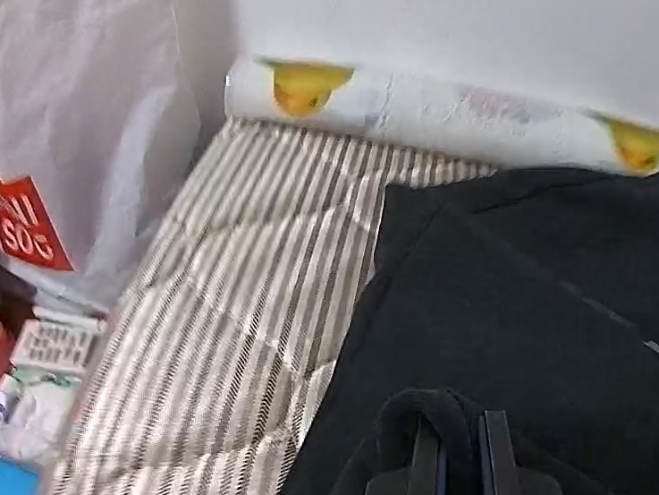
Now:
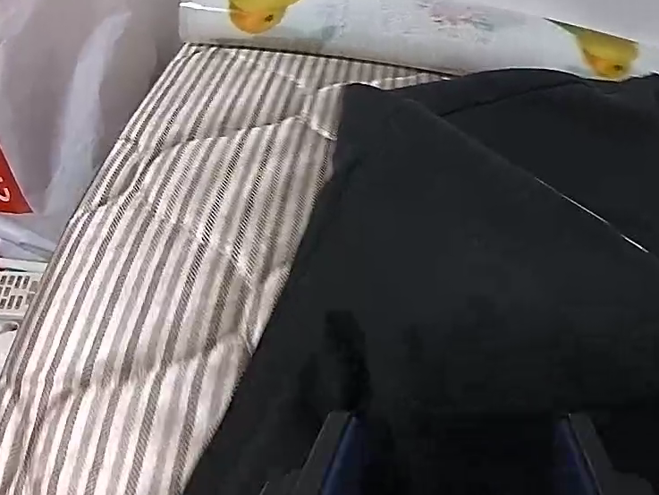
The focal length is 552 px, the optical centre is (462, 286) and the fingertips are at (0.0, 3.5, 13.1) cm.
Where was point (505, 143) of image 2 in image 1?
[537, 244]
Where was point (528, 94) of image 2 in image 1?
[559, 190]
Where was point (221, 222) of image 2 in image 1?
[267, 314]
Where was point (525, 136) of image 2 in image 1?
[556, 236]
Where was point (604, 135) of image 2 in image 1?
[631, 234]
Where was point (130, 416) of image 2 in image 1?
out of view
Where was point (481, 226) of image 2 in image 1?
[512, 333]
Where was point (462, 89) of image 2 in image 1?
[498, 186]
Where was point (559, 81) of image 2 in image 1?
[590, 178]
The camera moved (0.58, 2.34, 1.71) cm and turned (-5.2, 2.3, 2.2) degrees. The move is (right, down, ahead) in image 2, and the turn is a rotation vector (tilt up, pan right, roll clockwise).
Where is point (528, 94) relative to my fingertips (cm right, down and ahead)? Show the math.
Same point in image 1: (559, 190)
Lens distortion: too large to triangulate
Estimated depth ≈ 30.8 cm
Right of the camera ≈ 3.9 cm
Down from the camera ≈ -11.2 cm
Offset = (right, down, depth) − fingertips = (3.9, -11.2, 30.8) − (0.0, 3.5, 13.1) = (3.9, -14.7, 17.7) cm
Would the fingertips close on that exact spot? no
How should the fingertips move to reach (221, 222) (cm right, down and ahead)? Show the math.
Same point in image 1: (267, 314)
Lens distortion: too large to triangulate
Estimated depth ≈ 23.1 cm
Right of the camera ≈ -10.9 cm
Down from the camera ≈ -2.9 cm
Offset = (right, down, depth) − fingertips = (-10.9, -2.9, 23.1) − (0.0, 3.5, 13.1) = (-10.9, -6.4, 10.0) cm
Would the fingertips close on that exact spot? no
